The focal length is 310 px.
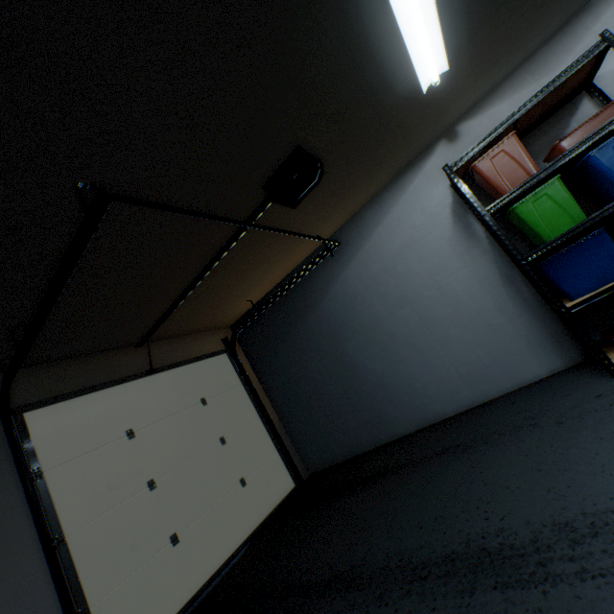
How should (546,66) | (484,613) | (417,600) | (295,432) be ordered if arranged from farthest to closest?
(295,432)
(546,66)
(417,600)
(484,613)

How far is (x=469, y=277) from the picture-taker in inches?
122

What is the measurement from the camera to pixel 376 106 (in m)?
2.20

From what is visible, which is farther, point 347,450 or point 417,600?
point 347,450

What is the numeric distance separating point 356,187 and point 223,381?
2.94m

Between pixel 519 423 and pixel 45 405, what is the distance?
389 cm

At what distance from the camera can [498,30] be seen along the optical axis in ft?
7.18

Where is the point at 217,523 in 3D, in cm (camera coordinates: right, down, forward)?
(-91, 219, 311)

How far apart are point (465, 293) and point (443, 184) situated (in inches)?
44.4

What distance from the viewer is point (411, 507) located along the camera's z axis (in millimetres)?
2102

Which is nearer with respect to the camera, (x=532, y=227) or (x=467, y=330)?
(x=532, y=227)

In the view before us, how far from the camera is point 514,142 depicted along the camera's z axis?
2348 millimetres

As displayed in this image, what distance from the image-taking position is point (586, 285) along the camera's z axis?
2.25m

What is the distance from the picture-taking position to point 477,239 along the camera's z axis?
3.02m

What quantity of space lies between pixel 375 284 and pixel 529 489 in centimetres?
235

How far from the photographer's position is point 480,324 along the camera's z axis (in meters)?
3.08

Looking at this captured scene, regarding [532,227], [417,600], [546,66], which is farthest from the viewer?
[546,66]

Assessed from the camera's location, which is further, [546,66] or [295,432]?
[295,432]

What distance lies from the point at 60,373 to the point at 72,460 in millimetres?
816

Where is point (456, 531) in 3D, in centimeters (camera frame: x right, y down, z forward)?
(79, 120, 163)

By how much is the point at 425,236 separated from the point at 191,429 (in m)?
3.34

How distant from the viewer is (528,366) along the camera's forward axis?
291 cm

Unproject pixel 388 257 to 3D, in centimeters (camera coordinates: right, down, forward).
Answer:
(92, -56, 349)
